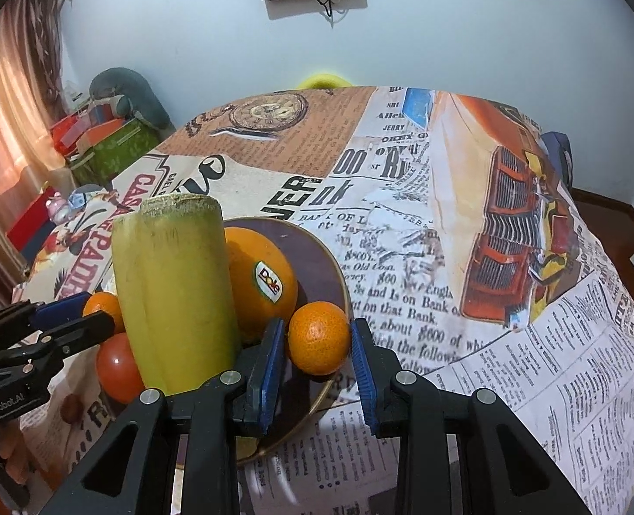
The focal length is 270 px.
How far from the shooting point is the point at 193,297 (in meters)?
0.085

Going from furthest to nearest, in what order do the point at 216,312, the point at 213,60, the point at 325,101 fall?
1. the point at 213,60
2. the point at 325,101
3. the point at 216,312

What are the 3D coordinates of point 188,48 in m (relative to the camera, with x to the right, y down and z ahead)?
(-0.624, -1.032, 0.912)

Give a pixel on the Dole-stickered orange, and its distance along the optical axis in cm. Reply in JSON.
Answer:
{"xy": [258, 287], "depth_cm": 12.2}

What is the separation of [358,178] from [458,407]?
25.8cm

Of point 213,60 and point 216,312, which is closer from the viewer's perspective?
point 216,312

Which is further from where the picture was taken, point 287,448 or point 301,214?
point 301,214

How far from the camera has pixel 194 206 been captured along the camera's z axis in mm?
86

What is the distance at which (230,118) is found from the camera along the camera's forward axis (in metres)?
0.387

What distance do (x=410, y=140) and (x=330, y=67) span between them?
926mm

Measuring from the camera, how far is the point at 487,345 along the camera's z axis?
13.3 centimetres

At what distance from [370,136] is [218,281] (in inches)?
12.91

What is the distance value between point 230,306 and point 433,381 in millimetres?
112

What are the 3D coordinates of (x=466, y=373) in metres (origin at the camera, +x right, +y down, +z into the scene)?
(0.085, 0.065, 0.125)

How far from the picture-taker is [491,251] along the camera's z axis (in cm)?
16.6

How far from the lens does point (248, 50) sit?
92.4 centimetres

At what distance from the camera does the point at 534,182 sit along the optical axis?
22.4 centimetres

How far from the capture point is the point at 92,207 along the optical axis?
28.8 centimetres
